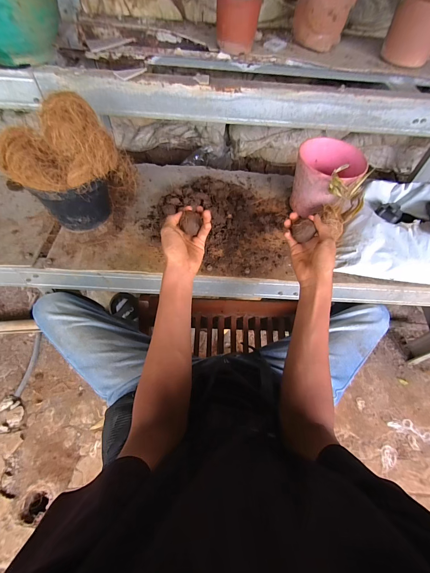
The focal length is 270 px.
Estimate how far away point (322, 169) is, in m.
0.59
